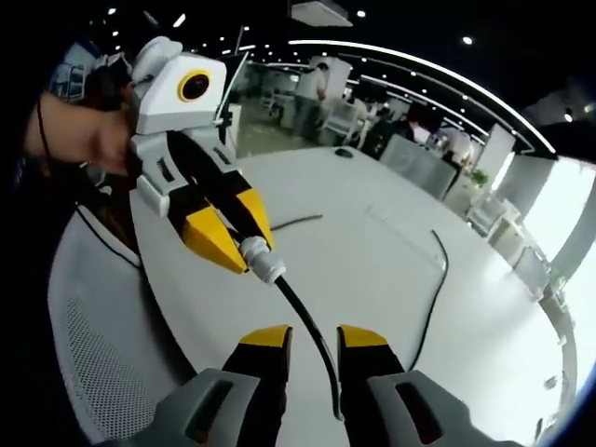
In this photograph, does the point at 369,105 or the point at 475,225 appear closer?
the point at 475,225

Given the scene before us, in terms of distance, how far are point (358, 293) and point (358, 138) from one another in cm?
314.3

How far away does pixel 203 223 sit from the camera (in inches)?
4.19

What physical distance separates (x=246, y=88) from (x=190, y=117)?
18.176 feet

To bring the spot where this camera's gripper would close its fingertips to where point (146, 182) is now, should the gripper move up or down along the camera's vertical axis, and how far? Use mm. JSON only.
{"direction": "up", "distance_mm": 93}

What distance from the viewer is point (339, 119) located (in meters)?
2.615

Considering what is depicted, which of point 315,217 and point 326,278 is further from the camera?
point 315,217

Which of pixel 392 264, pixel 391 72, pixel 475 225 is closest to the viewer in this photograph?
pixel 392 264

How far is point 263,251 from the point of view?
4.70 inches

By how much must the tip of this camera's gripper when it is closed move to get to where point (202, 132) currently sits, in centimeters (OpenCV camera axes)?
(-9.3, -14.6, 1.0)

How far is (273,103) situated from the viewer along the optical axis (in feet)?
12.198

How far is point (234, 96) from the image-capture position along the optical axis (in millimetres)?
3929

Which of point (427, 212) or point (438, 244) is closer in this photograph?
point (438, 244)

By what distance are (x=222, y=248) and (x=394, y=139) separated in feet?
3.952

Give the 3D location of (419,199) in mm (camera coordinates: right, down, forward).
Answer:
(527, -148, 810)

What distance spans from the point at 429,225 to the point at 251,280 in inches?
25.70

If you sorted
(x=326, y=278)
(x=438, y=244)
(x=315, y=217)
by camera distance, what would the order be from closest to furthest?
(x=326, y=278) → (x=315, y=217) → (x=438, y=244)

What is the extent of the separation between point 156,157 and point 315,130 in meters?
3.718

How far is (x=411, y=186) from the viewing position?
926 millimetres

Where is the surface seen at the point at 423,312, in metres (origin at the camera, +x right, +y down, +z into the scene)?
(0.245, 0.171, 0.339)

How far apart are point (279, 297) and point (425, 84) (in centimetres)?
563.3

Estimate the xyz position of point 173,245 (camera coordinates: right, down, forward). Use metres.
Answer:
(-0.253, 0.027, 0.312)

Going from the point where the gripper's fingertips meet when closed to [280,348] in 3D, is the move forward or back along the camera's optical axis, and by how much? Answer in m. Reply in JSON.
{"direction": "back", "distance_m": 0.049}

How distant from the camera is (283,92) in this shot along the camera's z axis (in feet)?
13.118

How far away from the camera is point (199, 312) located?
0.242 m

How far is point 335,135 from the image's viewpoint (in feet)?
9.574

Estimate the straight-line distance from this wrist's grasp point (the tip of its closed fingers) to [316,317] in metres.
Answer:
0.181
